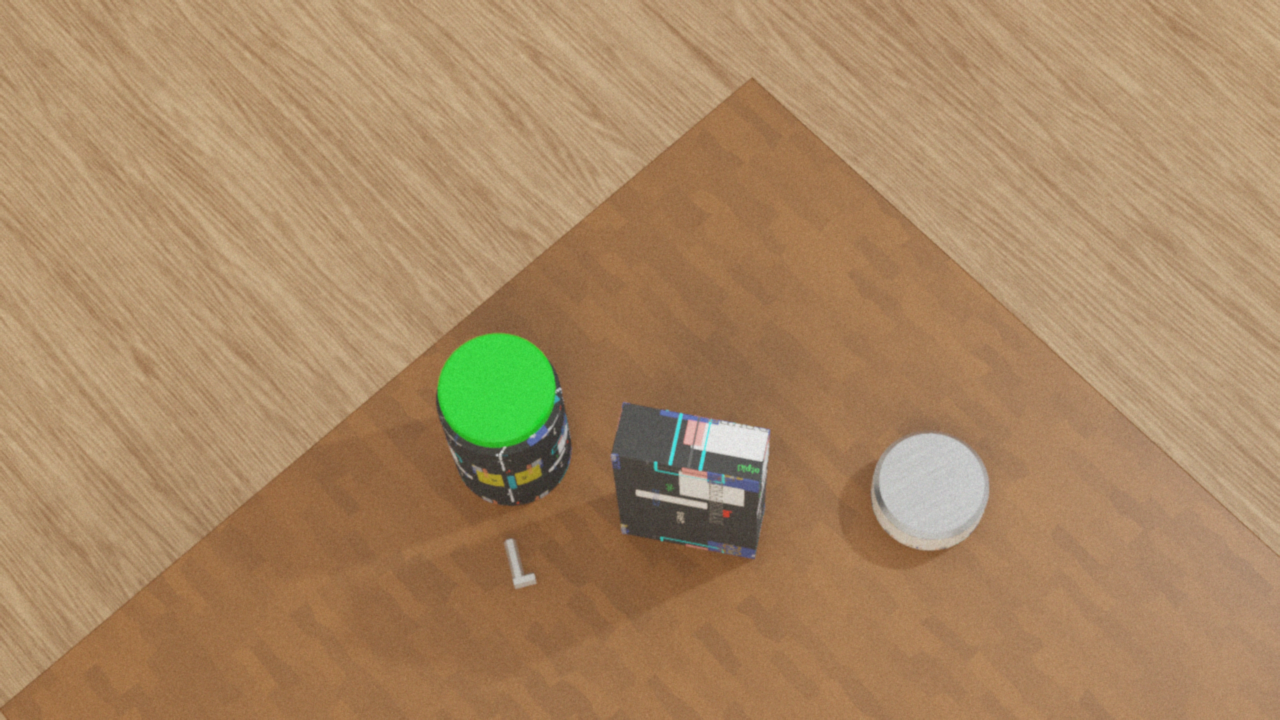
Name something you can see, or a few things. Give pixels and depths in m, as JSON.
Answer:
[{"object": "jar", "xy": [504, 419], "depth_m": 1.442}, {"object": "box", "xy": [690, 479], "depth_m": 1.402}]

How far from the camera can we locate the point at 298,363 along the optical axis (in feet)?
8.322

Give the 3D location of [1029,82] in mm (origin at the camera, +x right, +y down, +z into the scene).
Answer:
(498, -355, 2649)

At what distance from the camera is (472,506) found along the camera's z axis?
1.565 meters

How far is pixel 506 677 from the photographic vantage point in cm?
151.4

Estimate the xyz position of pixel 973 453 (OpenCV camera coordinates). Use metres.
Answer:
(0.247, 0.069, 1.531)

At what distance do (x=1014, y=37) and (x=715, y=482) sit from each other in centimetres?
143.9

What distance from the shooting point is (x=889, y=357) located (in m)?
1.599

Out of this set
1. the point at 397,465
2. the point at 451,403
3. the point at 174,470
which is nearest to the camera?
the point at 451,403

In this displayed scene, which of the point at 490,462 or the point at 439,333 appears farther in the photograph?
the point at 439,333

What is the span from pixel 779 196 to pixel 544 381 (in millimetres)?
307

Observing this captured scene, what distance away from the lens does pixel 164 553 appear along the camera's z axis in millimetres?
2450

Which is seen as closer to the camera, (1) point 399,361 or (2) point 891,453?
(2) point 891,453

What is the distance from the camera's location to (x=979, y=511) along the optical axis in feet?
4.971

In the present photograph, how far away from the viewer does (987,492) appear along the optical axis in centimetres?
152.2

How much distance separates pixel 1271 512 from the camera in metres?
2.422

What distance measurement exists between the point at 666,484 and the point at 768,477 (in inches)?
6.43

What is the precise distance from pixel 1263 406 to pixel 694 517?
122.0 cm
